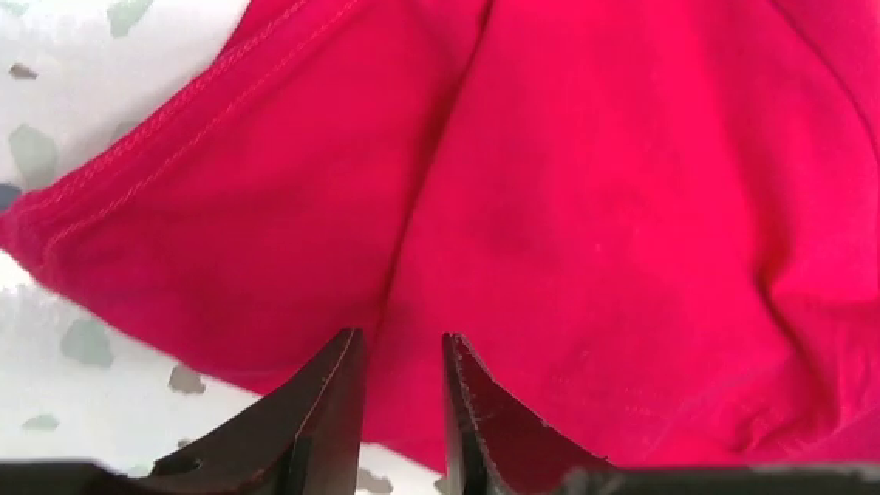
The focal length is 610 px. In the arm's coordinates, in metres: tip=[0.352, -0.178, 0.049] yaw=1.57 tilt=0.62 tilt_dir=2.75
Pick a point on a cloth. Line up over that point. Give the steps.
Cloth: at (582, 118)
Where the gripper would land: (376, 296)
Error right in the picture ~ 0.061 m
Error up in the picture ~ 0.052 m
Picture right, in the arm's axes = (cos(yaw), sin(yaw)) = (cos(1.57), sin(1.57)) = (0.001, 1.000)
Picture up, in the arm's axes = (-sin(yaw), cos(yaw)) = (-1.000, 0.001)
Move = error right * picture right + error up * picture up = 0.061 * (0.001, 1.000) + 0.052 * (-1.000, 0.001) = (-0.052, 0.061) m
Target = tip + move = (0.352, -0.178) + (-0.052, 0.061) = (0.300, -0.117) m
Length of the move = sqrt((-0.052)**2 + 0.061**2) = 0.080 m
Lined up before moving (within 0.02 m)? 0.080 >= 0.02, so no
